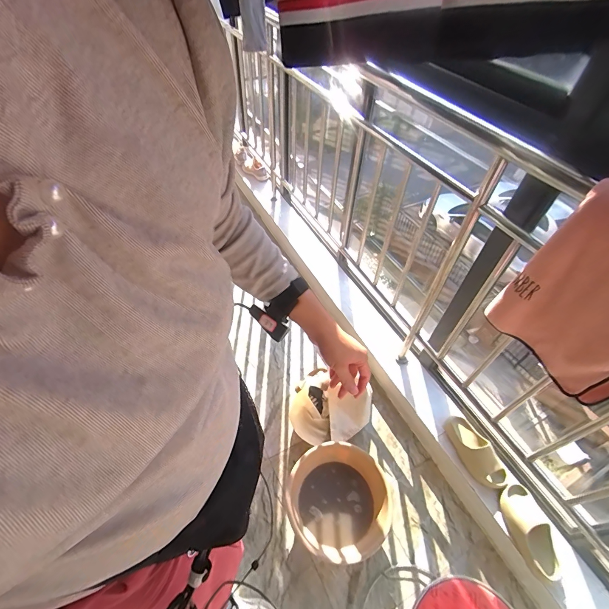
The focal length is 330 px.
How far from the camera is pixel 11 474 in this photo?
16.9cm

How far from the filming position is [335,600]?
3.523ft

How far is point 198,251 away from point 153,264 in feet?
0.105

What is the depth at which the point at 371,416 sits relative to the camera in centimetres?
147.4

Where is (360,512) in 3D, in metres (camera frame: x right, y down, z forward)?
(0.200, 0.747, 1.198)

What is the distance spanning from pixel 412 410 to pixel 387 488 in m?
0.334

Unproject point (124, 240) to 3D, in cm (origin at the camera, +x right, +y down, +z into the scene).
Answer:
(-10.6, -3.8, 19.7)

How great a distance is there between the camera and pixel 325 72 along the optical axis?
1323 millimetres

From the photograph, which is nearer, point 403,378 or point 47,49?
point 47,49

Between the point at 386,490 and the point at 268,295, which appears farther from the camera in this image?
the point at 386,490

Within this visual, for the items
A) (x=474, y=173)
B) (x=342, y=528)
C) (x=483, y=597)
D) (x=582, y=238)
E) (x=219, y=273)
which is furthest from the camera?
(x=342, y=528)

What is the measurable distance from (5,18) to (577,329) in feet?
3.120

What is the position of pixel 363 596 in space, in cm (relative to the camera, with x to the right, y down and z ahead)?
(19.0, 94.3, 108.1)

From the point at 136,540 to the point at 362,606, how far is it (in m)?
1.126

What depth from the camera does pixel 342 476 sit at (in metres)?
1.286

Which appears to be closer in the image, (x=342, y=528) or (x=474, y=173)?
(x=474, y=173)

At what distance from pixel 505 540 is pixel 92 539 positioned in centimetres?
132.0

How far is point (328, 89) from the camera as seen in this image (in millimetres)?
1301

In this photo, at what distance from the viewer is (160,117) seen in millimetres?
205

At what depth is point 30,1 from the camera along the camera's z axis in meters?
0.144

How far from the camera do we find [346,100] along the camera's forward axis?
1269 millimetres

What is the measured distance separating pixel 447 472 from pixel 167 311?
1380mm

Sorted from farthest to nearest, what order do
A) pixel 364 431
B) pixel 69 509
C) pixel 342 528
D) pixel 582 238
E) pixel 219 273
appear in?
pixel 364 431
pixel 342 528
pixel 582 238
pixel 219 273
pixel 69 509
